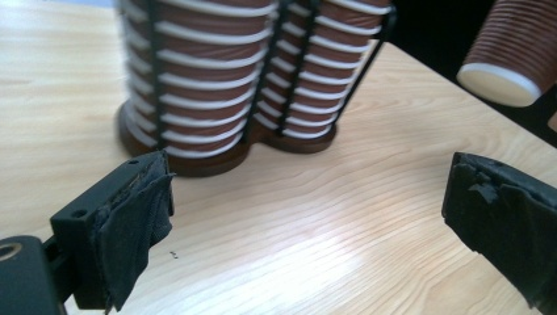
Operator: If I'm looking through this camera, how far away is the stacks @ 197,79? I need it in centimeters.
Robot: Its depth is about 16.2cm.
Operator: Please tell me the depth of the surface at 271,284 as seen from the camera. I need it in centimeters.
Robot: About 16.3cm.
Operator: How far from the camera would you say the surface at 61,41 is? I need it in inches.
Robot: About 11.6in.
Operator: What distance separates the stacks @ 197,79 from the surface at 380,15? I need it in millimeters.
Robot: It's about 140mm.
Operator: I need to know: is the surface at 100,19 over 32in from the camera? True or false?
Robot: False.
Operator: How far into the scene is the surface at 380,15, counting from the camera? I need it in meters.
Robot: It's about 0.205m away.
